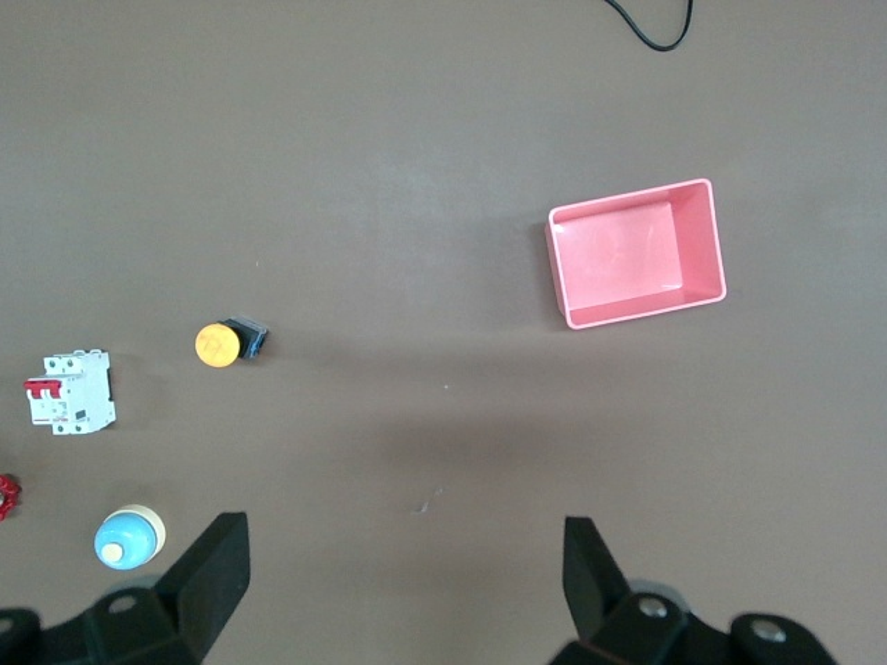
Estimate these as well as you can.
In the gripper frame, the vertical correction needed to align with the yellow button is 14 mm up.
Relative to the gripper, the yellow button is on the left.
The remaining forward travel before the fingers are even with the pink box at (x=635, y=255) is 388 mm.
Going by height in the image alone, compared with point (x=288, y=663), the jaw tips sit higher.
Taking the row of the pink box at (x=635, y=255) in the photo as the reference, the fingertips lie below it.
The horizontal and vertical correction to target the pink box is 205 mm right and 95 mm up.
